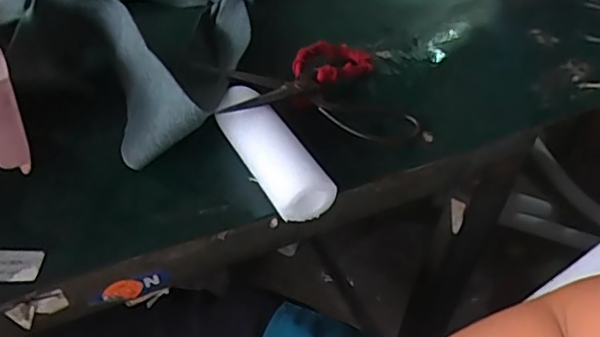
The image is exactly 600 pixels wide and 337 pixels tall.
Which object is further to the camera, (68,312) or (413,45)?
(413,45)

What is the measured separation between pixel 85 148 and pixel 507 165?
0.40m

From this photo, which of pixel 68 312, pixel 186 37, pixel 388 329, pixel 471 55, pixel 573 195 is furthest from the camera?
pixel 573 195

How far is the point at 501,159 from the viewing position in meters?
0.55

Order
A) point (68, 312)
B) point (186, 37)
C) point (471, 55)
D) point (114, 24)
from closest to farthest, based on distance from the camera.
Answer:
point (68, 312), point (114, 24), point (186, 37), point (471, 55)

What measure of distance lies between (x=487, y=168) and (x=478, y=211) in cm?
8.3

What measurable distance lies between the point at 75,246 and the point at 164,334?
0.17 metres

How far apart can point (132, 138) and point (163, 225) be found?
8.0 centimetres

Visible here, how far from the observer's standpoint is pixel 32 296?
38.8 cm

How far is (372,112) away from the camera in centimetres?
51.1

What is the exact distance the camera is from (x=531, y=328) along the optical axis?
1.105ft

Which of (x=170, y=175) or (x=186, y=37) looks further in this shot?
(x=186, y=37)

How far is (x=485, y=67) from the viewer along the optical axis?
60.7 cm

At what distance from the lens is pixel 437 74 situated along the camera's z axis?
0.59 metres

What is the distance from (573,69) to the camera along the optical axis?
0.59 metres

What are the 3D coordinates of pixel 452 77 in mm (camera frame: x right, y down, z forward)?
(163, -97, 594)

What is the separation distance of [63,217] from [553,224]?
119.6 cm

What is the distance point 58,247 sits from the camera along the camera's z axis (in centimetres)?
39.7

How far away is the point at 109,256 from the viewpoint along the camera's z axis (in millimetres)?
401

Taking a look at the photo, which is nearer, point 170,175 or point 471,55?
point 170,175

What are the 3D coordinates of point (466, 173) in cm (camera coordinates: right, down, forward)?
(16.6, 0.5, 55.4)

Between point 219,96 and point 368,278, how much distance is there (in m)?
0.83

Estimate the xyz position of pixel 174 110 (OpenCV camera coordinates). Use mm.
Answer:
(-95, -44, 423)
